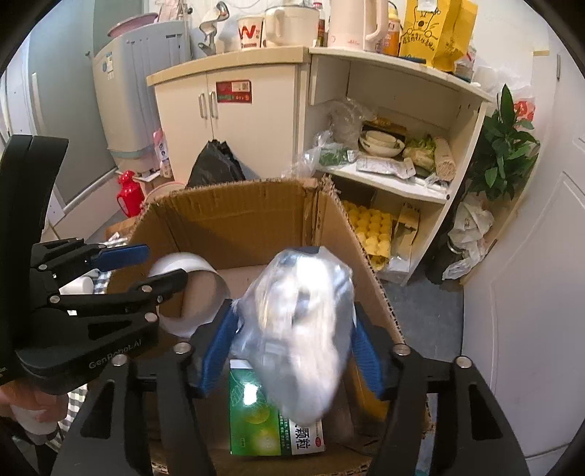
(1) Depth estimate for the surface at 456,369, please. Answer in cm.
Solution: That's 5.8 cm.
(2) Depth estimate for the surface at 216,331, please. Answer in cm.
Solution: That's 9.1 cm.
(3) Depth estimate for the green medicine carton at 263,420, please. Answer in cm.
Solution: That's 14.2 cm.
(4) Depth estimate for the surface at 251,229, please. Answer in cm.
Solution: That's 29.4 cm.
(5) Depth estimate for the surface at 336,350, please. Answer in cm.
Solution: That's 9.5 cm.
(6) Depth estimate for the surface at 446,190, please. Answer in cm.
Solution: That's 56.4 cm.
